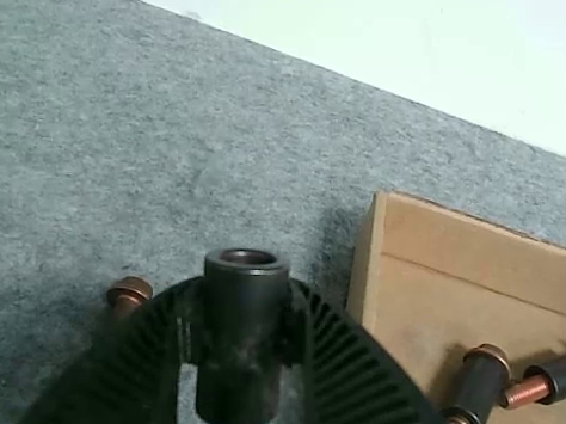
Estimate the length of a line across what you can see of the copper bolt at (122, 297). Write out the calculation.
Real size: about 1.8 cm
Endpoints: (110, 307), (144, 281)
Apparent size = sqrt((144 - 110)^2 + (307 - 281)^2) = 43 px
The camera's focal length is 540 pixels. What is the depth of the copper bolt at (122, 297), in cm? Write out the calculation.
Distance from the camera = focal length * real size / apparent size = 540 * 1.8 / 43 = 22.6 cm
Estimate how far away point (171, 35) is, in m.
0.433
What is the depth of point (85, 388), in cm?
8.6
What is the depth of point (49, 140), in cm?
30.3
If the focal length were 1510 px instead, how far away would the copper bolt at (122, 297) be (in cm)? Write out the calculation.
Distance from the camera = focal length * real size / apparent size = 1510 * 1.8 / 43 = 63.2 cm
